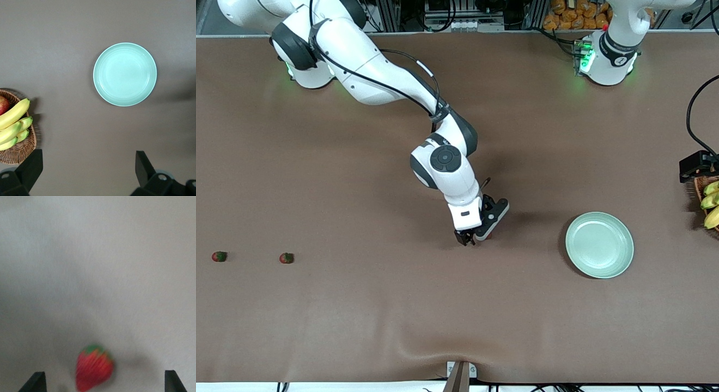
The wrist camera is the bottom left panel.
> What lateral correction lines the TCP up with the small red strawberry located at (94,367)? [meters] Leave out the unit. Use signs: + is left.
+0.010
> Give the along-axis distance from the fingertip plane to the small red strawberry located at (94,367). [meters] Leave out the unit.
0.011
